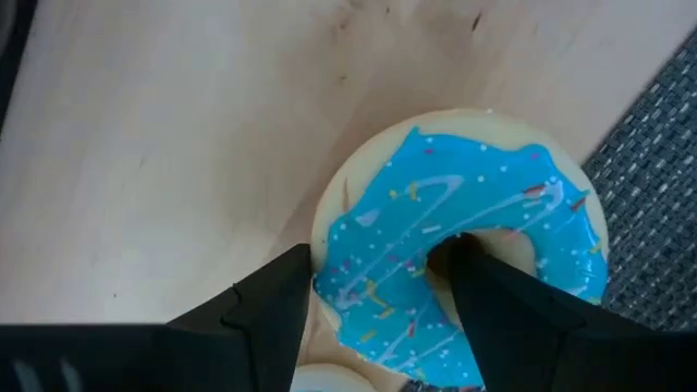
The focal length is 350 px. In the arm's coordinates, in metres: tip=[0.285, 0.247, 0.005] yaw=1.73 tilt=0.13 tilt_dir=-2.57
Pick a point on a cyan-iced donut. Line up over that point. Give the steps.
Cyan-iced donut: at (405, 285)
Going straight down, the gripper lands at: (384, 261)
Error right in the image ≈ 0.005 m
Error up in the image ≈ 0.001 m
Image right, in the arm's axes = (cos(yaw), sin(yaw)) = (cos(1.73), sin(1.73)) = (-0.159, 0.987)
Image up, in the arm's axes = (-sin(yaw), cos(yaw)) = (-0.987, -0.159)
Move = error right × image right + error up × image up = 0.005 × (-0.159, 0.987) + 0.001 × (-0.987, -0.159) = (-0.002, 0.005) m
New position = tip + move = (0.285, 0.247) + (-0.002, 0.005) = (0.283, 0.252) m
Distance to move = √((-0.002)² + 0.005²) = 0.005 m
Lined up before moving (within 0.02 m)? 0.005 < 0.02, so yes
